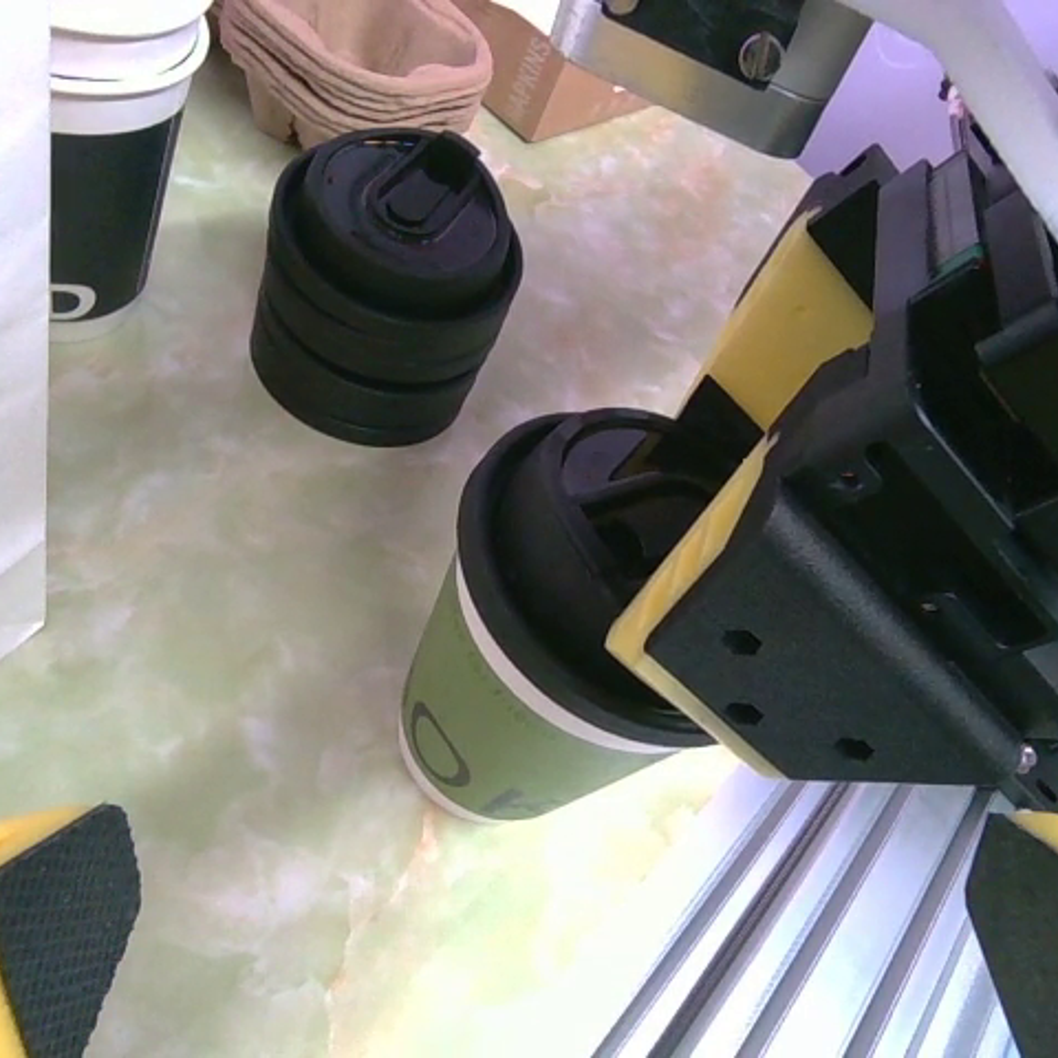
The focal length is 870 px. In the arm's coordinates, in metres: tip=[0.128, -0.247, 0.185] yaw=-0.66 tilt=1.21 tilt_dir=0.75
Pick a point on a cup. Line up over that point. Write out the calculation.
Cup: at (497, 728)
Spot straight below the gripper: (284, 1027)
Gap right in the picture: about 0.027 m
Gap up in the picture: about 0.055 m
Picture right, in the arm's axes = (cos(yaw), sin(yaw)) = (cos(-0.66), sin(-0.66)) = (0.790, -0.613)
Picture up, in the arm's axes = (-sin(yaw), cos(yaw)) = (0.613, 0.790)
Move = gap right * picture right + gap up * picture up = 0.027 * (0.790, -0.613) + 0.055 * (0.613, 0.790) = (0.055, 0.027) m
Target = tip + move = (0.128, -0.247) + (0.055, 0.027) = (0.183, -0.220) m
Distance to move = sqrt(0.055^2 + 0.027^2) = 0.061 m
Already lined up (within 0.02 m)? 0.061 >= 0.02, so no
